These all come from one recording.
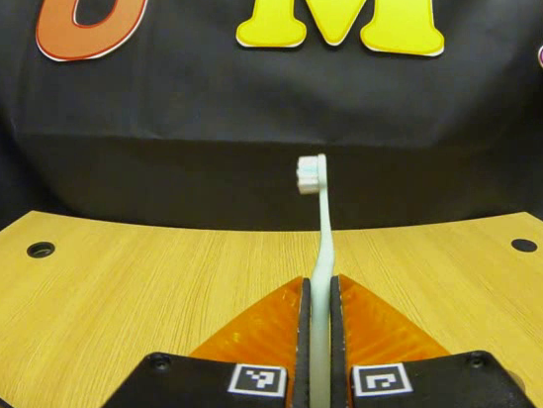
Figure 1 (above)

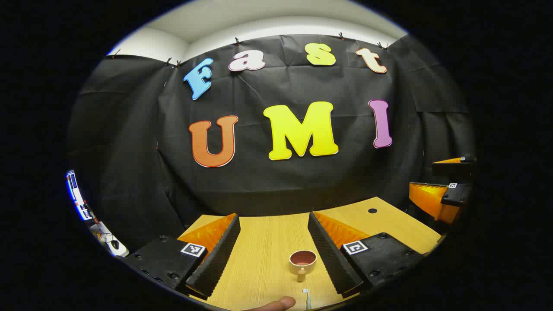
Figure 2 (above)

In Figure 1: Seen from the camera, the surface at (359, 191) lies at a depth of 0.531 meters.
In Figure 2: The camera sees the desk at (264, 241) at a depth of 0.488 meters.
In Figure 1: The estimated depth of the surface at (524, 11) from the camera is 0.363 meters.
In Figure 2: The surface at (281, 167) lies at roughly 0.690 meters from the camera.
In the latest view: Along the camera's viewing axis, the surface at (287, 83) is 0.667 meters out.
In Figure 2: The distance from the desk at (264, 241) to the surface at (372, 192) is 0.719 meters.
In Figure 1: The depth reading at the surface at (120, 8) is 0.405 meters.
